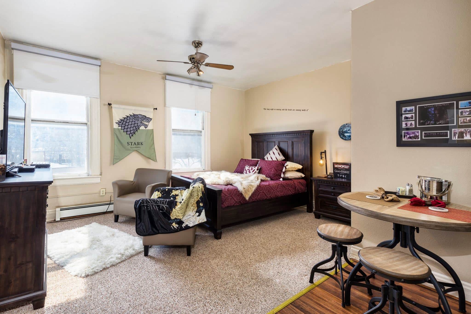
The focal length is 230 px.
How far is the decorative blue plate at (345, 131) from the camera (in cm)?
400.4
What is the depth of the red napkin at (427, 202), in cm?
173.1
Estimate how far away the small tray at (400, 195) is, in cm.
201.6
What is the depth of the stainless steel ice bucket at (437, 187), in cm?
183.5
